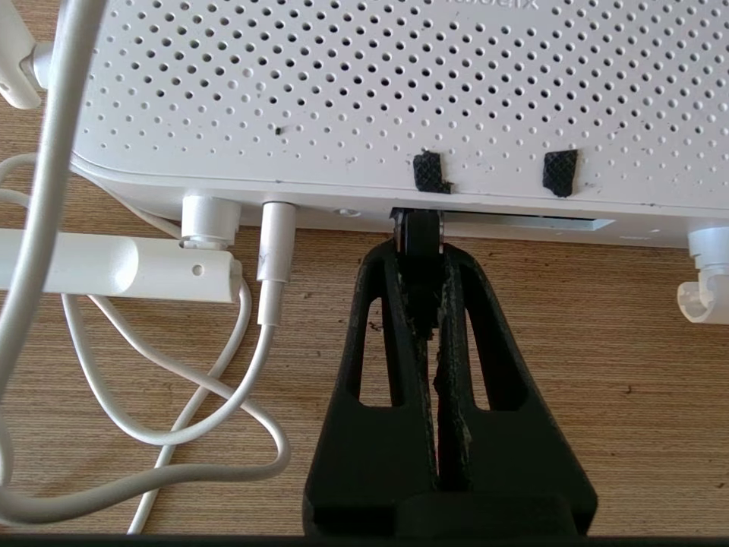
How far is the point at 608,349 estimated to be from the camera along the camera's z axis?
152mm

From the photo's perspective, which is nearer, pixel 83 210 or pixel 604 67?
pixel 604 67

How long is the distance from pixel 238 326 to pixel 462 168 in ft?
0.261

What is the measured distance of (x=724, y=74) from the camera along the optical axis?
0.377 feet

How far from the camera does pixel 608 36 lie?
115mm

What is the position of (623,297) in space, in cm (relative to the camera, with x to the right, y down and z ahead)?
(8.2, 0.8, 15.4)

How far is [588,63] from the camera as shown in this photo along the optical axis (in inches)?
4.44

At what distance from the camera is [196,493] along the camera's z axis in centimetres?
14.2

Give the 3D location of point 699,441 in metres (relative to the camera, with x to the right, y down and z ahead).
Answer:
(0.102, 0.051, 0.147)

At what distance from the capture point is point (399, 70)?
0.112 m

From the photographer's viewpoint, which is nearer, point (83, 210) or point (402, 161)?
point (402, 161)

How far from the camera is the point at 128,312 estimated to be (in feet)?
0.487

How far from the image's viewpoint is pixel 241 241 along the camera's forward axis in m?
0.152

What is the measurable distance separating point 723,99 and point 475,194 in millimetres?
64

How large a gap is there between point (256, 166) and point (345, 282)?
0.053 meters

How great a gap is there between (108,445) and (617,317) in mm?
157

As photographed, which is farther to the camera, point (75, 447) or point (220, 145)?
point (75, 447)

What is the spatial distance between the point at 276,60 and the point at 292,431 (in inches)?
3.92

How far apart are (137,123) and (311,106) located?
0.038 m

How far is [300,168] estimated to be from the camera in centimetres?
11.0

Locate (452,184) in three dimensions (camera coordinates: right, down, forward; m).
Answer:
(0.019, -0.020, 0.110)
